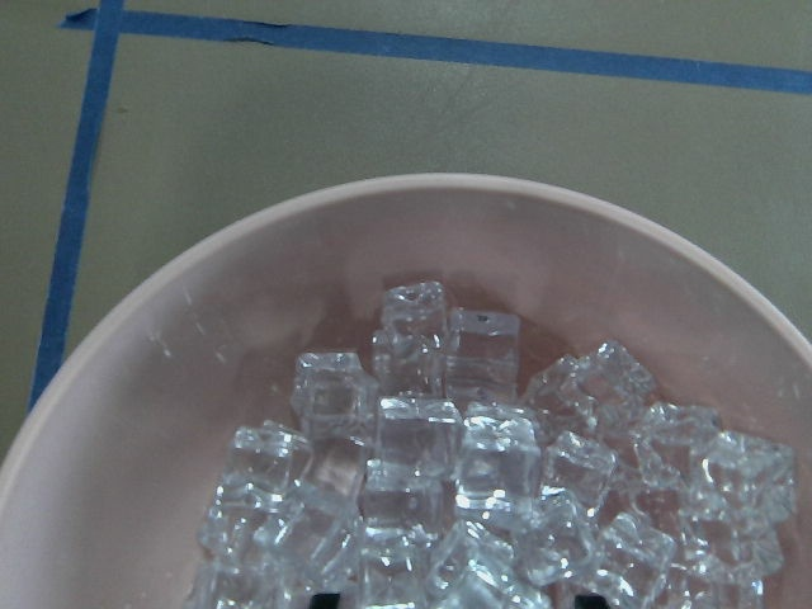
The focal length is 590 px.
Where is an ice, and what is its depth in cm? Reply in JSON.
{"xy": [419, 428], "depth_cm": 17.8}
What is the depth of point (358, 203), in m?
0.13
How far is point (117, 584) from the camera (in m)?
0.16
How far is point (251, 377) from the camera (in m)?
0.18
